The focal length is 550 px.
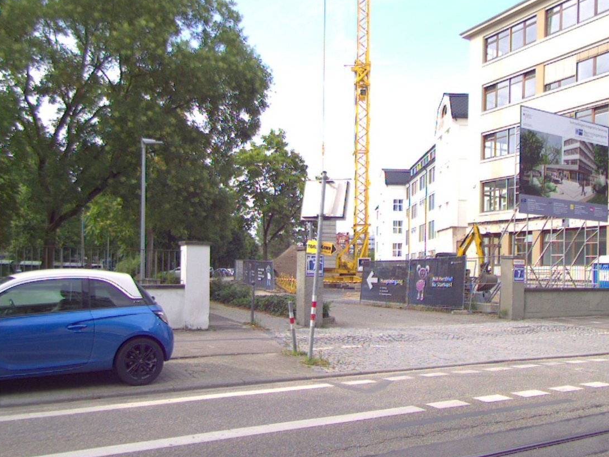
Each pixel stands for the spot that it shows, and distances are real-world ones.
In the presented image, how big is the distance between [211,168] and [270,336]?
12810mm

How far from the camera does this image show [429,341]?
11.8 m

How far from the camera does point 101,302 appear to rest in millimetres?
7139

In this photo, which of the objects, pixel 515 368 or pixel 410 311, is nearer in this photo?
pixel 515 368

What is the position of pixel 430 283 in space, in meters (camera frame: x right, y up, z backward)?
(4.83, -2.01, -20.91)

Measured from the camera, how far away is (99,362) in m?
7.00

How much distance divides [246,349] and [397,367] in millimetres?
2714

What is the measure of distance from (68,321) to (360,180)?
36900mm

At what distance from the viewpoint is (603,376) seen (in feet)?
25.8

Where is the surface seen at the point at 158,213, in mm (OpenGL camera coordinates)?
(-6562, 651, -25087)

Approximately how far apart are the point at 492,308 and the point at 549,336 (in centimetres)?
586

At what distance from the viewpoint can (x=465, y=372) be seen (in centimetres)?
816

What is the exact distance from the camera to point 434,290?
20680 mm

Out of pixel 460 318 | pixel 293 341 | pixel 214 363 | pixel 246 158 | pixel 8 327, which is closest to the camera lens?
pixel 8 327

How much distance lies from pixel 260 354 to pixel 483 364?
377 cm

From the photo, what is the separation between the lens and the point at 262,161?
41.4 m

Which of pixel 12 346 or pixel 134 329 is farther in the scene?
pixel 134 329

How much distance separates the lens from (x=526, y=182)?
18.7m

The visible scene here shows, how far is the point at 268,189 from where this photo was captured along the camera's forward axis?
4151cm

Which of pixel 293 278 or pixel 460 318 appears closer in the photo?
pixel 293 278

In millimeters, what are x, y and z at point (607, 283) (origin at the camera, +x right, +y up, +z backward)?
(11097, -1921, -19951)

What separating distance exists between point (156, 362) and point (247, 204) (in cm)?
3463

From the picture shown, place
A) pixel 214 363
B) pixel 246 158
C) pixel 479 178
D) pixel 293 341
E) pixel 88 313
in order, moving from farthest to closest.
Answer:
pixel 479 178
pixel 246 158
pixel 293 341
pixel 214 363
pixel 88 313
